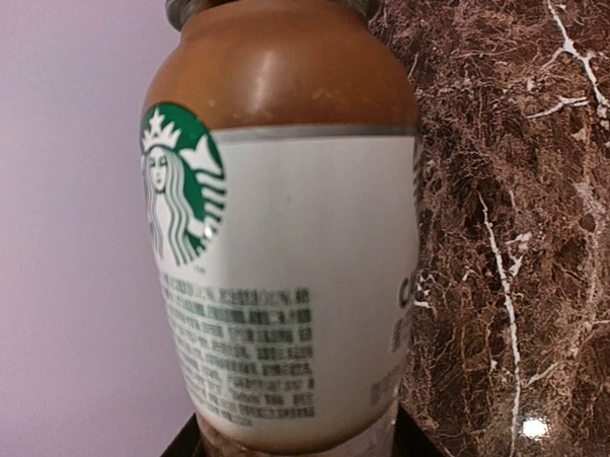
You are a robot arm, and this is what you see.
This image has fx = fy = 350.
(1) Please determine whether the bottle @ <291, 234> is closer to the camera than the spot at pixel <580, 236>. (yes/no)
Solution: yes
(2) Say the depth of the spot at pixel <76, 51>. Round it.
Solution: about 49 cm
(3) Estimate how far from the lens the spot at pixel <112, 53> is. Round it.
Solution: about 54 cm
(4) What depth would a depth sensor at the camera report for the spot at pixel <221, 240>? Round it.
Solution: about 4 cm
